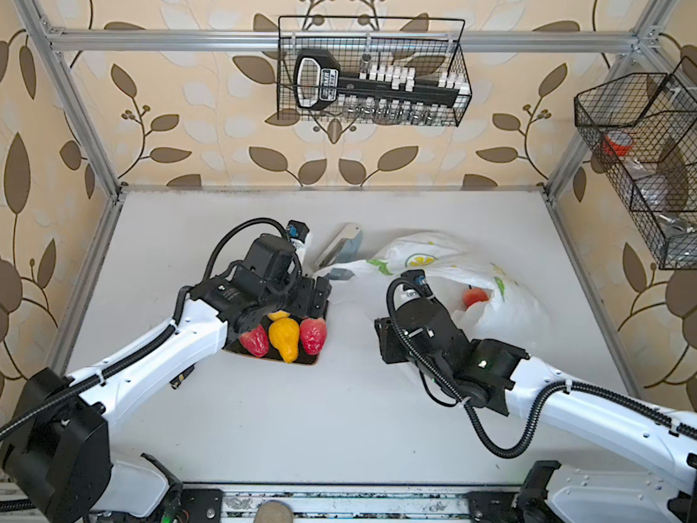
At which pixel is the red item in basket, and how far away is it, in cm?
(617, 143), 89.4 cm
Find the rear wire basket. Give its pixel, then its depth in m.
(320, 78), 0.850 m
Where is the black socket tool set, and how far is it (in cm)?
(395, 92), 84.1 cm
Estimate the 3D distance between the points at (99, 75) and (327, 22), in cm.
51.4
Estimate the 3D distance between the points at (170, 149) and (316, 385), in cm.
68.6
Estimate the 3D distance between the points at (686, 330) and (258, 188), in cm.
96.6
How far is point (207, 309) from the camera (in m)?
0.57
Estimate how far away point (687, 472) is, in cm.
42.3
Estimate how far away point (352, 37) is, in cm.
92.1
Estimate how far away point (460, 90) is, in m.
0.84
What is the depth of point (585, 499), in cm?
58.0
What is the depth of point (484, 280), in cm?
75.8
